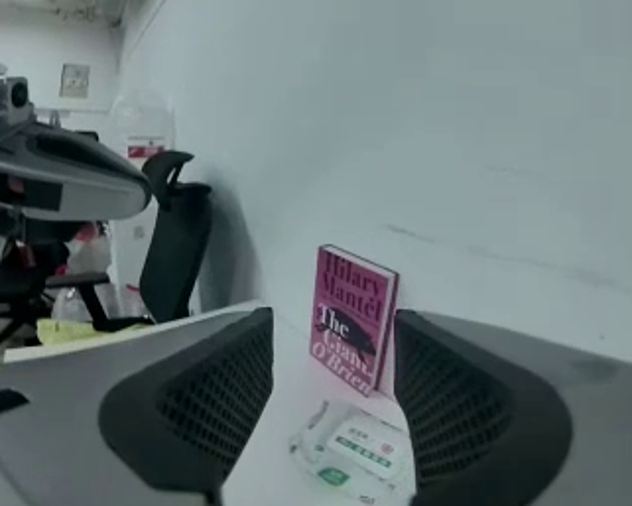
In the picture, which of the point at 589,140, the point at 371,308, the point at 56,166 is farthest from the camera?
the point at 371,308

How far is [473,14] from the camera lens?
27.5cm

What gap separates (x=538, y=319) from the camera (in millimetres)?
317

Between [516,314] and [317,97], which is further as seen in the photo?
[317,97]

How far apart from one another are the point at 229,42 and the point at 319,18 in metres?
0.461

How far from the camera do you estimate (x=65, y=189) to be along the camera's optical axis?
0.142 meters

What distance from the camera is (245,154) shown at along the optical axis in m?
0.779

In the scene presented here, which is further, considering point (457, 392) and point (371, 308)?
point (371, 308)

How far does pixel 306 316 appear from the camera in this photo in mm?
679

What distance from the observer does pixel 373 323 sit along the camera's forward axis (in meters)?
0.489

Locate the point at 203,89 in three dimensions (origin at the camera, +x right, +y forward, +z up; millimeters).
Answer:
(-436, 969, 594)

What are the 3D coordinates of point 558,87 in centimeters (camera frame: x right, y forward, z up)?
(27.2, 23.6, 16.8)

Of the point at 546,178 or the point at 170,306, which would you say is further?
the point at 170,306

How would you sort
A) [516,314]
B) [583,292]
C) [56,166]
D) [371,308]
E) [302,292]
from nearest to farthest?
[56,166], [583,292], [516,314], [371,308], [302,292]

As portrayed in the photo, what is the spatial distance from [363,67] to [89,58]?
5821mm

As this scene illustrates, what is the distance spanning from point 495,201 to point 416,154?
5.17 inches

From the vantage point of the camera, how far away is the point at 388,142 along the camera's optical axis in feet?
1.404

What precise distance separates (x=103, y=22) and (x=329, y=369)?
612.8cm

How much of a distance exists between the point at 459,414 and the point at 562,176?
322 mm

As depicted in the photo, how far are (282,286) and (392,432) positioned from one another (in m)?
0.411

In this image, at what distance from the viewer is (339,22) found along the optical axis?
1.450ft

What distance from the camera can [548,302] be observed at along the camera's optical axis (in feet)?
0.998

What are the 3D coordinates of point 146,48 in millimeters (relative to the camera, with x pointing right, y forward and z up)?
(-1416, 1845, 1561)
